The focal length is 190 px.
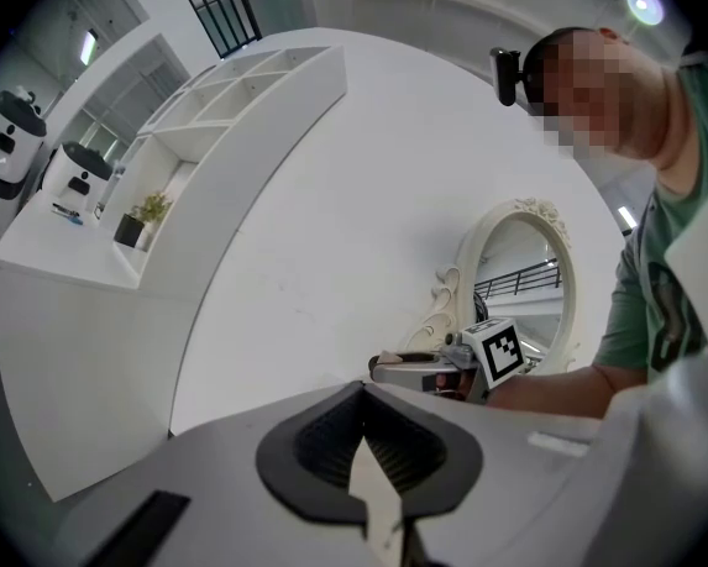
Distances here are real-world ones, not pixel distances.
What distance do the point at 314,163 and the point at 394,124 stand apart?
1.275 feet

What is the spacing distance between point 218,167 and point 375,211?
0.480 m

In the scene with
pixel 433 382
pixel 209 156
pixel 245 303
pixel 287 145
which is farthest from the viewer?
pixel 287 145

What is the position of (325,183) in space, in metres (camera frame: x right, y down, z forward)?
(-0.098, -0.345, 0.598)

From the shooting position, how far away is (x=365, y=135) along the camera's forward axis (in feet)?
2.076

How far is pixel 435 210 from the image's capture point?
0.560 m

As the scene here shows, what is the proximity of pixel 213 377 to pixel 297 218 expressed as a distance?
614mm

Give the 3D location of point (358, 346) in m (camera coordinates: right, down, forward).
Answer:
(0.014, 0.176, 0.502)

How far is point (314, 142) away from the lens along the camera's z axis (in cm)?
63.8

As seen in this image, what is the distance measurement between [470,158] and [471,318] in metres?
0.628

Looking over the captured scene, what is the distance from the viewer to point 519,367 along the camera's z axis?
17.7 centimetres

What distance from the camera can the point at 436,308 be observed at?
476 millimetres

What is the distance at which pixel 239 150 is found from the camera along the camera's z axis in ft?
1.428

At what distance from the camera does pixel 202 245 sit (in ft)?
1.551

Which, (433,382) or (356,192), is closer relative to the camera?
(433,382)

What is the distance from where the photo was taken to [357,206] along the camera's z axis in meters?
0.575

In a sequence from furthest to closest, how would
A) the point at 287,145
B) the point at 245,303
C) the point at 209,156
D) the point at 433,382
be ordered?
the point at 287,145 > the point at 245,303 > the point at 209,156 > the point at 433,382

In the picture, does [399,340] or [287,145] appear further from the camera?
[287,145]

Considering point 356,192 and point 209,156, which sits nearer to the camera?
point 209,156

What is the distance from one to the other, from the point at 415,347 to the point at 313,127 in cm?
91.9

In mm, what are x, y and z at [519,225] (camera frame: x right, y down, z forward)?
(599, -218, 530)

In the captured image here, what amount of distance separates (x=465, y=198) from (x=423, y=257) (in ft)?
0.942

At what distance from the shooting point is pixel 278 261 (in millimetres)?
559
